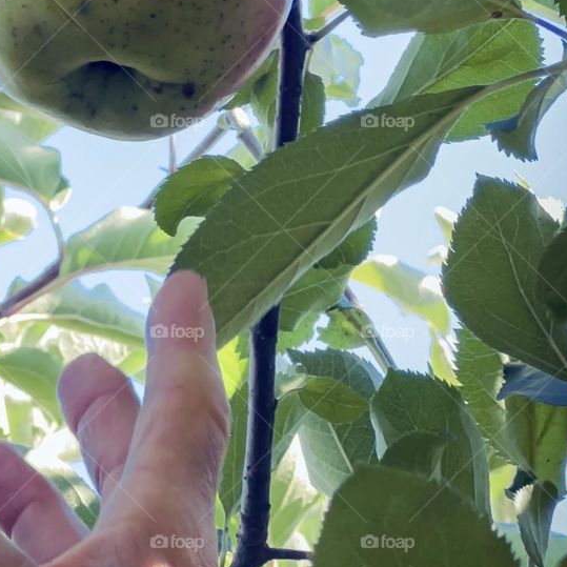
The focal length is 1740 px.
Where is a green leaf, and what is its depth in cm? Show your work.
Location: (312, 202)
Edges: (208, 283), (476, 89)
Size in pixels = √((476 - 208)² + (283 - 89)²) = 331 px
Physical size ≈ 7.6 cm
Depth = focal length · physical size / size in pixels = 1740 · 7.6 / 331 = 40.0 cm
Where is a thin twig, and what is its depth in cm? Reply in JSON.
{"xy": [264, 335], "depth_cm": 43.7}
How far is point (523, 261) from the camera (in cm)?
41.0
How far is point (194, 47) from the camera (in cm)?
41.4
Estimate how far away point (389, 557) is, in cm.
29.1
